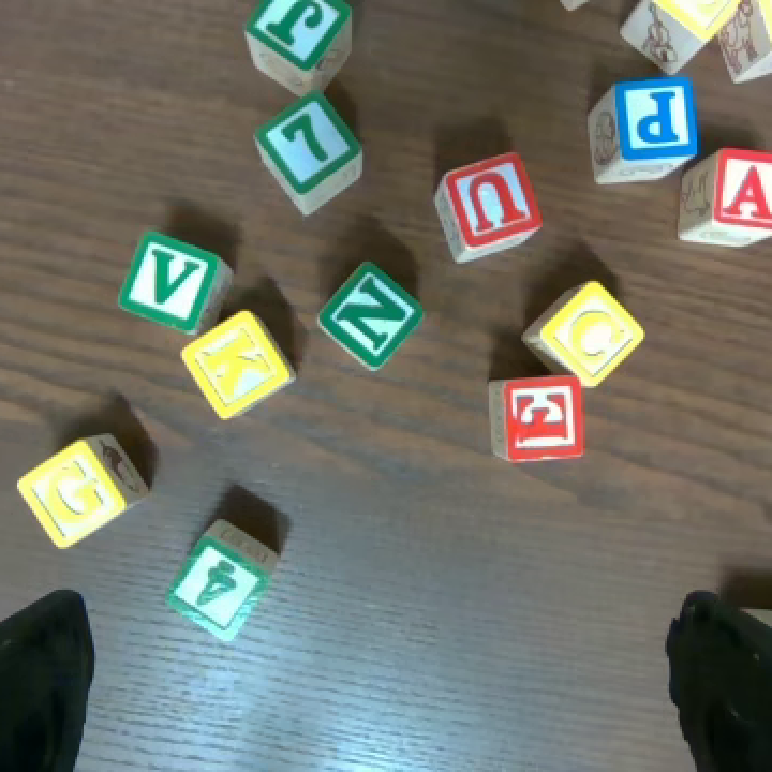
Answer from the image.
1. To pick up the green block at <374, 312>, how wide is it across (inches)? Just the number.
1.2
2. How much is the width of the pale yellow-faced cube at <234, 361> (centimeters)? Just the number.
3.0
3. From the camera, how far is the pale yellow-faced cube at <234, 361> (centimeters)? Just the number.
25.4
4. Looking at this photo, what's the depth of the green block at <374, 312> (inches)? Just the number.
10.1
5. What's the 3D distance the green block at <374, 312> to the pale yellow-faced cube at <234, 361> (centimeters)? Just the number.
5.4
